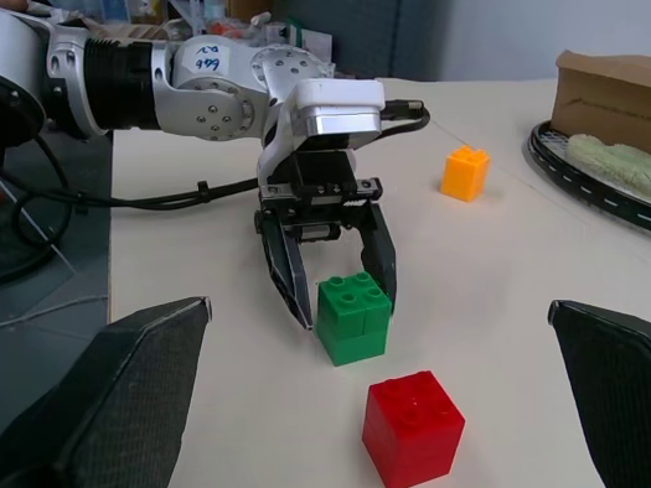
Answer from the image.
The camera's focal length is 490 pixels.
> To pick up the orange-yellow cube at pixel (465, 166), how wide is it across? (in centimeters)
I'd estimate 3.8cm.
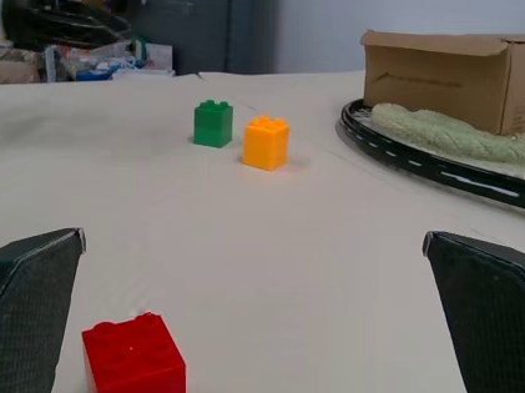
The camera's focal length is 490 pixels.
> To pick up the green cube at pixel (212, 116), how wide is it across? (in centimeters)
I'd estimate 4.0cm.
